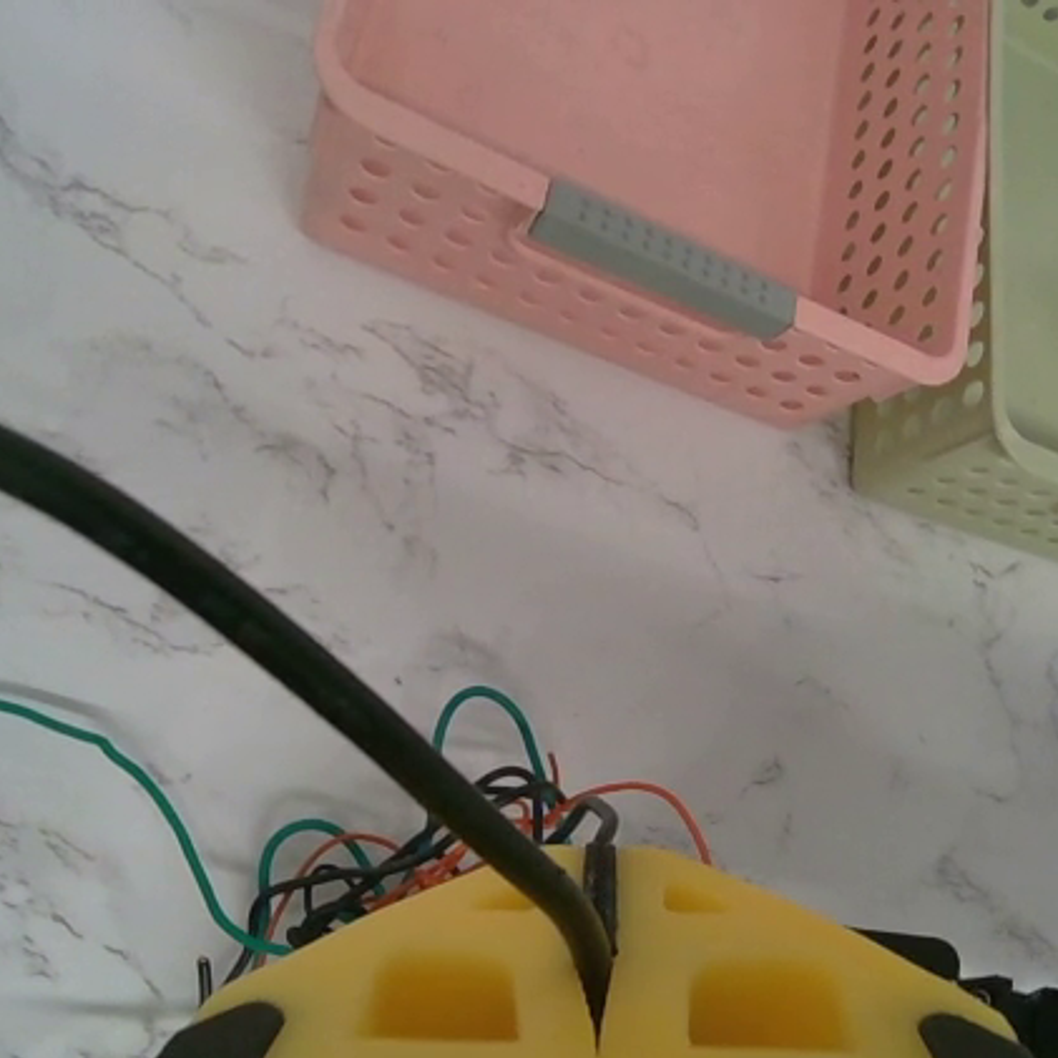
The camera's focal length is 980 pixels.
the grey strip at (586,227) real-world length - 0.076 m
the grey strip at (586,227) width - 0.017 m
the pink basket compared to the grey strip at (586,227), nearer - The grey strip
